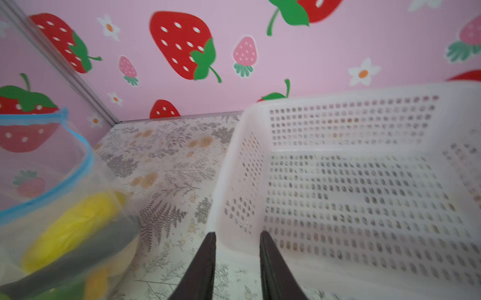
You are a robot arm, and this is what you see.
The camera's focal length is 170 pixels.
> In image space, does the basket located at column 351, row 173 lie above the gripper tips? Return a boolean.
true
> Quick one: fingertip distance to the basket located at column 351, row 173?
29.2 centimetres
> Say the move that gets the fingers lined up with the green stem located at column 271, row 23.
right: 8.1 centimetres and up: 14.8 centimetres
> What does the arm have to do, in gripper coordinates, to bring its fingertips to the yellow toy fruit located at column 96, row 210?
left: 18.8 centimetres, down: 8.7 centimetres and forward: 10.5 centimetres
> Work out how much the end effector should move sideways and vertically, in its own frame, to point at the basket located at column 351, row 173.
right: 20.7 centimetres and down: 9.0 centimetres
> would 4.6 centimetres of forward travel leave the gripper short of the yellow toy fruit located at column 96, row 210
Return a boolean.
true
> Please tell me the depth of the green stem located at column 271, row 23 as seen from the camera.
38.0 centimetres
